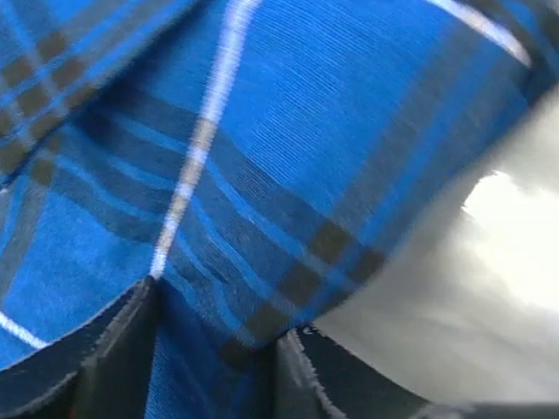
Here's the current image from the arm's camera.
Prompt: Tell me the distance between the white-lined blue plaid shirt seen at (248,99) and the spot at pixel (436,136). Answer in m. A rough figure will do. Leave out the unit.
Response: 0.04

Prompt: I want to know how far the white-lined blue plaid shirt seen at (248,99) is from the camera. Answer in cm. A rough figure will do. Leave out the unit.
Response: 13

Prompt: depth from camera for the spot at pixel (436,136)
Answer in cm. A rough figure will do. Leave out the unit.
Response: 12

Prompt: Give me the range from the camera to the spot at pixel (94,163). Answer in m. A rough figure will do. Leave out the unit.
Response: 0.15

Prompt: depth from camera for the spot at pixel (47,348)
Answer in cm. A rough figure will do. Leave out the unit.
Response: 9

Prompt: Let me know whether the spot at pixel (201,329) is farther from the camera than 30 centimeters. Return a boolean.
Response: False

